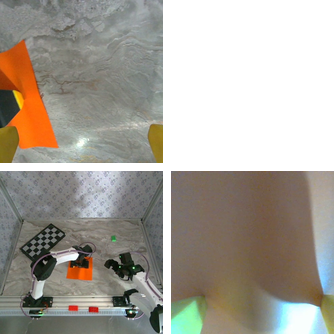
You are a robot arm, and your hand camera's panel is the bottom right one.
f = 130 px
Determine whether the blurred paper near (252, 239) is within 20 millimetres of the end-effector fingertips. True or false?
False.

